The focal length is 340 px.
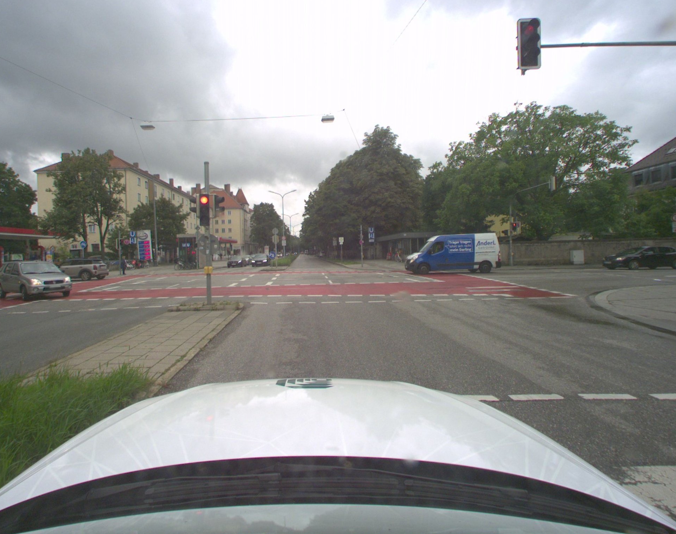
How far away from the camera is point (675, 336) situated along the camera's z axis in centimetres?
649

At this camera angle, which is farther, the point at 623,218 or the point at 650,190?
the point at 650,190

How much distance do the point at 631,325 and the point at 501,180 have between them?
25.8 metres

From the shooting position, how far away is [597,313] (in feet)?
28.1

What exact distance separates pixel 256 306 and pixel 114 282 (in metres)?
15.9

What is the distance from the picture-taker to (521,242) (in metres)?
28.0

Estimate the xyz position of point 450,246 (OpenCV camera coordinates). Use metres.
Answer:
(6.73, -1.30, 21.73)

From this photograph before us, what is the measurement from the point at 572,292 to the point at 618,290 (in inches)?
63.8

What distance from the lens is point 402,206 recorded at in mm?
46910

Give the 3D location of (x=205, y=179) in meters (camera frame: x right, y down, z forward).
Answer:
(-3.69, -2.40, 8.98)

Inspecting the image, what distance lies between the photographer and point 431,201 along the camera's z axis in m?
39.0

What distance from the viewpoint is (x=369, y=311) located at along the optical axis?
889 centimetres

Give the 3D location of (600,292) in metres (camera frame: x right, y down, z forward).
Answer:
(8.46, 0.78, 12.26)

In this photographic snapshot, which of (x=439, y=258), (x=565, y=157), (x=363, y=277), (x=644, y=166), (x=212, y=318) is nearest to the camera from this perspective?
(x=212, y=318)

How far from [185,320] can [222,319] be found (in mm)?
795

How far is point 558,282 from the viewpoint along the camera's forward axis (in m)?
15.7

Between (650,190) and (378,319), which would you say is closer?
(378,319)

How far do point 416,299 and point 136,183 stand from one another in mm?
61096

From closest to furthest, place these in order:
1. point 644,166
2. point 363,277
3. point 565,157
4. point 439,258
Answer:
point 363,277 → point 439,258 → point 565,157 → point 644,166

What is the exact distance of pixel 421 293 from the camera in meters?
12.0

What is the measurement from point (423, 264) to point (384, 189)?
2733cm

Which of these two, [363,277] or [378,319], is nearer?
[378,319]

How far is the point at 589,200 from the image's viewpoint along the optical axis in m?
28.2
